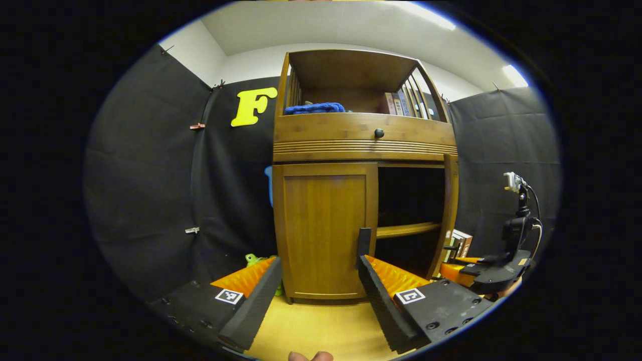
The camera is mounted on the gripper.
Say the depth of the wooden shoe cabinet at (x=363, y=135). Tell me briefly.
It's 38.8 centimeters away.

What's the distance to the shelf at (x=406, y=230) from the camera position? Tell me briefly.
41.8 centimeters or so.

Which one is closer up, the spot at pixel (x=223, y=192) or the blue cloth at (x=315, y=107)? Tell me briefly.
The blue cloth at (x=315, y=107) sits closer.

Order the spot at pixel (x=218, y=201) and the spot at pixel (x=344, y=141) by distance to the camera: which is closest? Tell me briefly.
The spot at pixel (x=344, y=141), it seems.

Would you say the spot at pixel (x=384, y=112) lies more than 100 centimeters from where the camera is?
nope

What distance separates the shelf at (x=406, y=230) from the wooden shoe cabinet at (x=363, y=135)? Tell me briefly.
My estimate is 33.8 centimeters.

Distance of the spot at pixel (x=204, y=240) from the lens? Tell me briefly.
That's 75.6 centimeters.

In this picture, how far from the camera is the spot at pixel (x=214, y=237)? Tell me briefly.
Approximately 79.2 centimeters.

